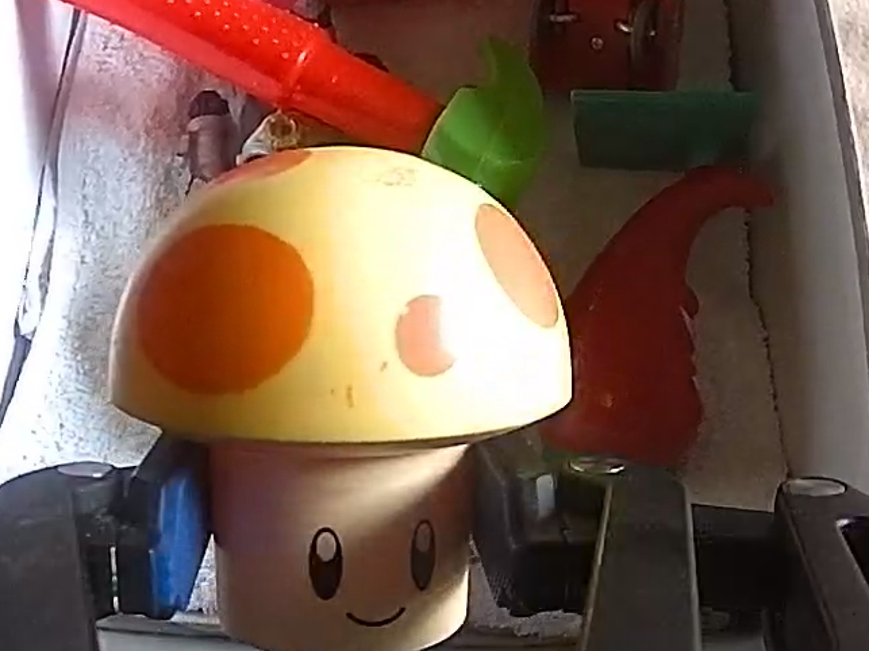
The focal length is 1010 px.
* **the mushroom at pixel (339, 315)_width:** 4.7 centimeters.
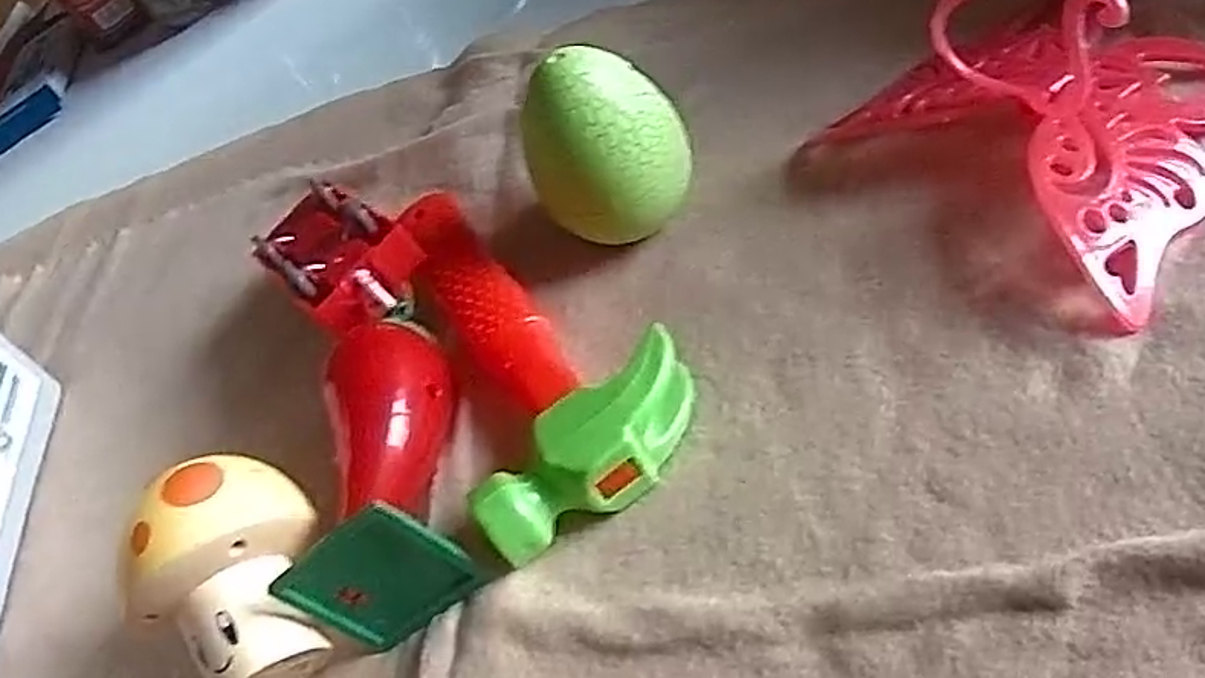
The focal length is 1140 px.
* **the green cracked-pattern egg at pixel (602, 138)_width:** 4.8 centimeters.
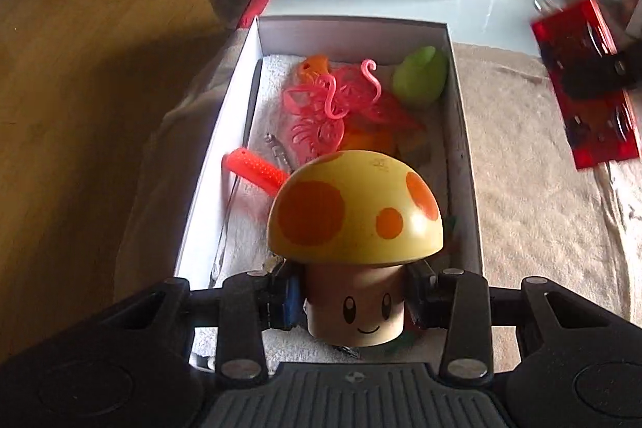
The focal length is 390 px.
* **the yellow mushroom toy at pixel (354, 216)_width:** 4.7 centimeters.
